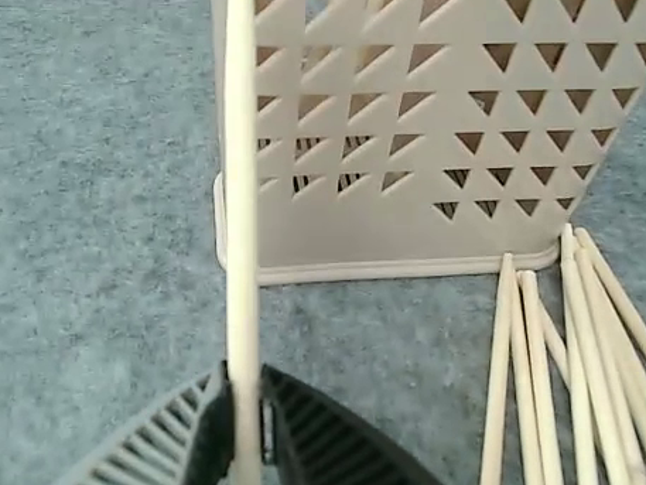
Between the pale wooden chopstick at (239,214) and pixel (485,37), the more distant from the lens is pixel (485,37).
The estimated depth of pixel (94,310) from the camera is 233 millimetres.
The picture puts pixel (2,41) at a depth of 354 millimetres.
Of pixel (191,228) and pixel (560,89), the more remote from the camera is pixel (191,228).
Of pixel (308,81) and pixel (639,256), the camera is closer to pixel (308,81).
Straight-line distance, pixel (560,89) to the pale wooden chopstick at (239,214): 125 millimetres.
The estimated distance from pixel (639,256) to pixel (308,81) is 171 millimetres.
